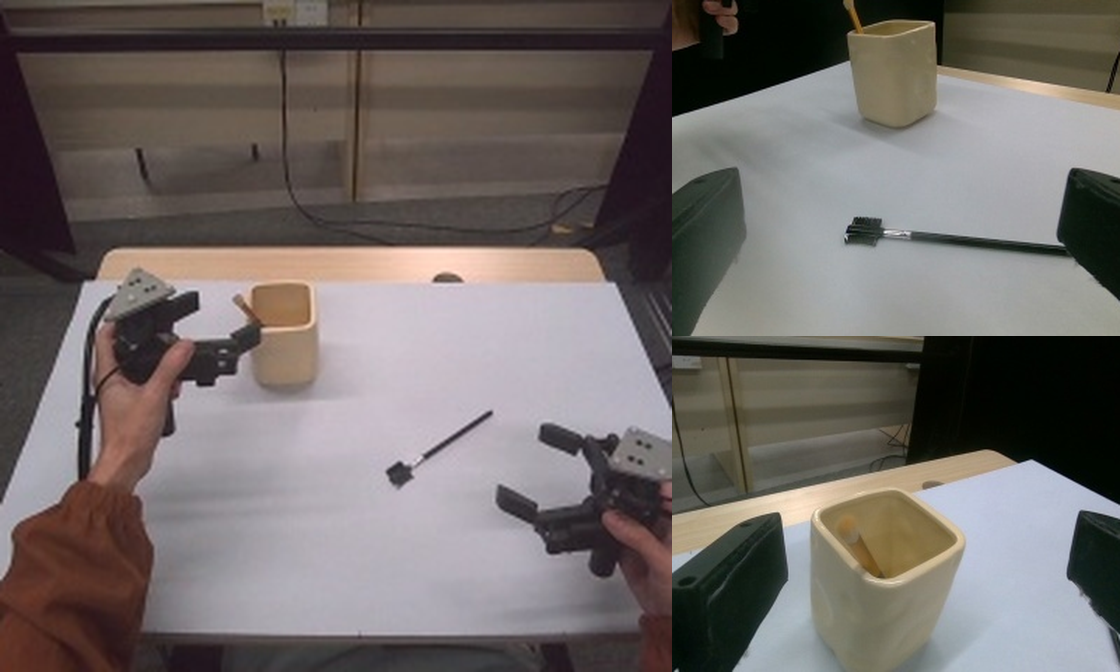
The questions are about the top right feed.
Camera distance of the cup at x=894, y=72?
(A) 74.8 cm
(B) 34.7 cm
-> (B) 34.7 cm
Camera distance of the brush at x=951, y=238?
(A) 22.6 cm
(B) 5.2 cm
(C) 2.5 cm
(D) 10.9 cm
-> (A) 22.6 cm
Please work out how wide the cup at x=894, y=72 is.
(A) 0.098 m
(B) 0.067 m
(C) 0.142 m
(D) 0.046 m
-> (A) 0.098 m
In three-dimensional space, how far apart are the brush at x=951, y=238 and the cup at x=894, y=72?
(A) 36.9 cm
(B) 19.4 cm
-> (B) 19.4 cm
